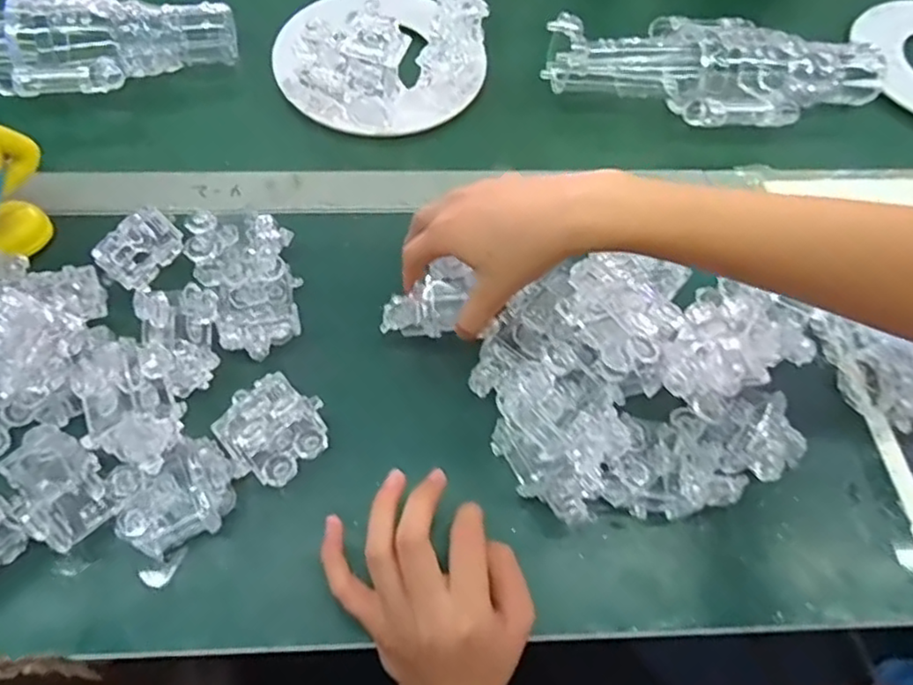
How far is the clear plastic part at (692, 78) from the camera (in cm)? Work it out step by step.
Endpoints: (543, 67), (883, 78)
True span ≈ 29.9 cm
Span in the image = √((883 − 543)² + (78 − 67)²) = 340 px
Focal length ≈ 650 px
Depth = focal length × true span ÷ span in the image = 650 × 29.9 ÷ 340 = 57.2 cm
